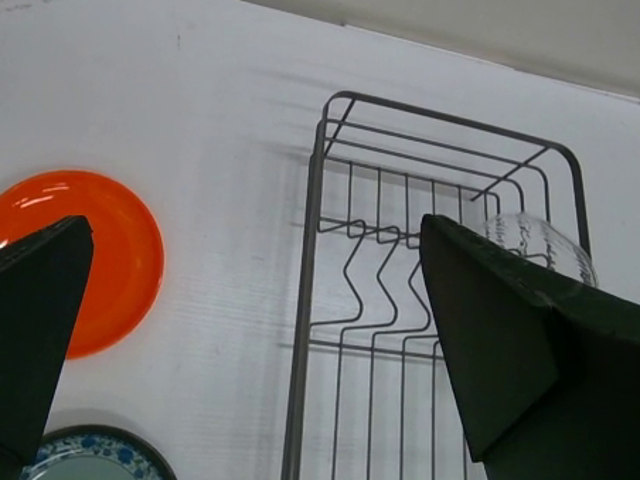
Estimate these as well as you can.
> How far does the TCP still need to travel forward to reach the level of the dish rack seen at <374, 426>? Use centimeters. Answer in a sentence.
Along where the gripper points, the separation between its tips and the dish rack seen at <374, 426> is 4.4cm.
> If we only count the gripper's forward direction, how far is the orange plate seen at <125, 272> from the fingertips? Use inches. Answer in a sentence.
Only counting the approach direction, the orange plate seen at <125, 272> is forward of the fingertip plane by 5.6in.
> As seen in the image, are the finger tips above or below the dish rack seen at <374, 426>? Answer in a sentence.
The finger tips appear above the dish rack seen at <374, 426> in the image.
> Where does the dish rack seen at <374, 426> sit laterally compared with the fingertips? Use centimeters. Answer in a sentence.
The lateral move that lines the hand up with the dish rack seen at <374, 426> is 9.4cm to the right.
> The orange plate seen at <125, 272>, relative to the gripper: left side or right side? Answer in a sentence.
The side of the gripper that the orange plate seen at <125, 272> is on is the left.
